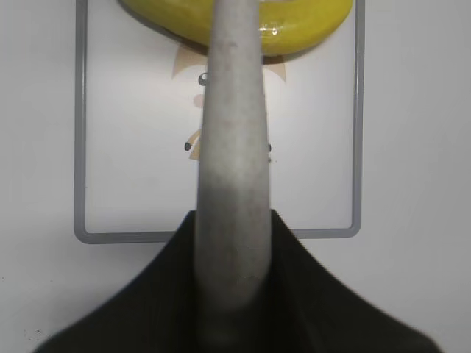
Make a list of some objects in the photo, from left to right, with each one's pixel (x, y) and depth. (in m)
white tray: [139, 90], 0.274 m
yellow banana: [287, 26], 0.254 m

